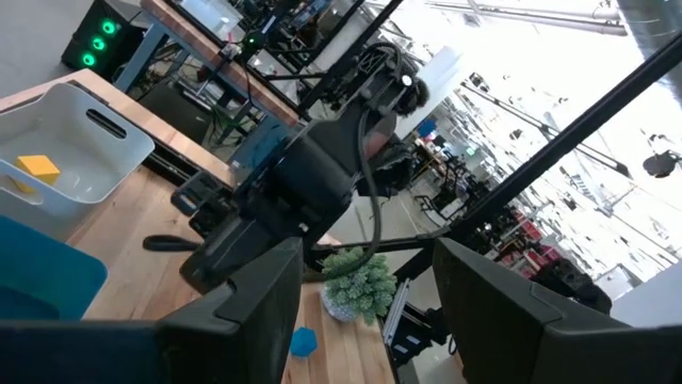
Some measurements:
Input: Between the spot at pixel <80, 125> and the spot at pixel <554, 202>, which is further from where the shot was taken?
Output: the spot at pixel <554, 202>
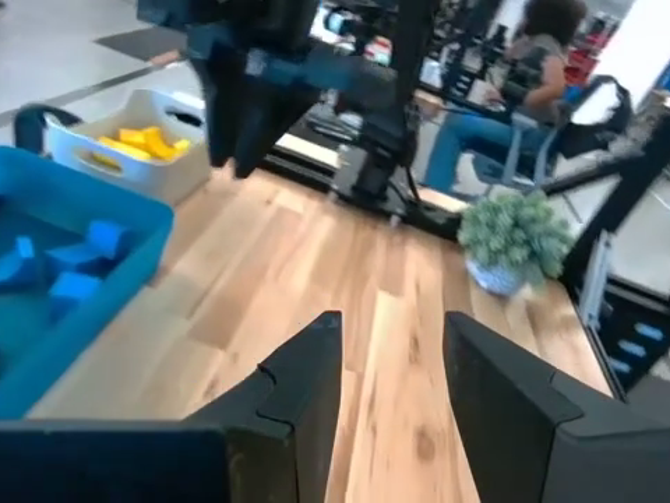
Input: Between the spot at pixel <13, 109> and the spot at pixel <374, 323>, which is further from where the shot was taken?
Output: the spot at pixel <13, 109>
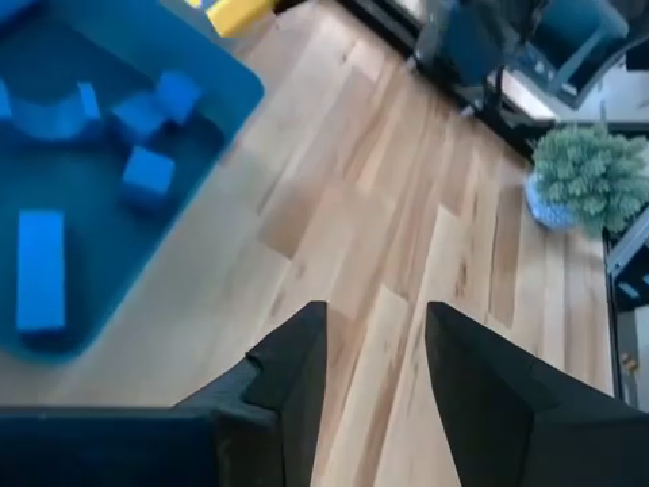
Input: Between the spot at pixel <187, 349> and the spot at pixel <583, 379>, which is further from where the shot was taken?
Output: the spot at pixel <583, 379>
